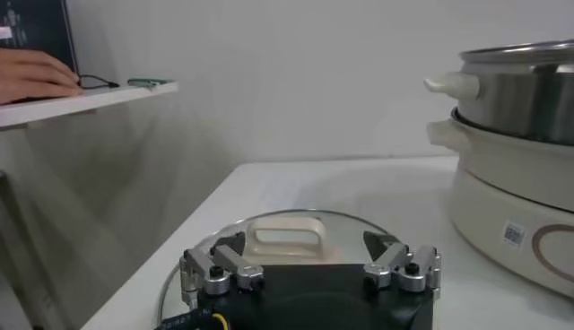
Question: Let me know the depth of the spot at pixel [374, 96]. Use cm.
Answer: 63.1cm.

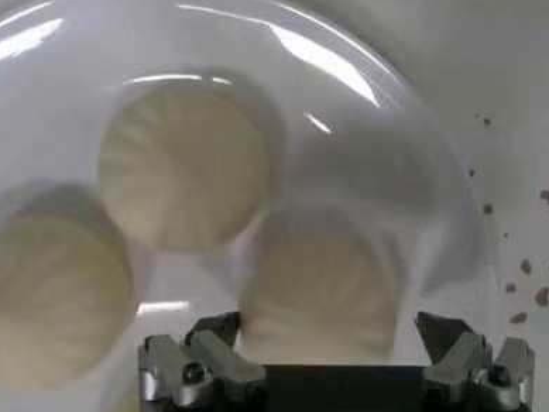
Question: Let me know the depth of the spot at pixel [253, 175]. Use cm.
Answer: 22.4cm.

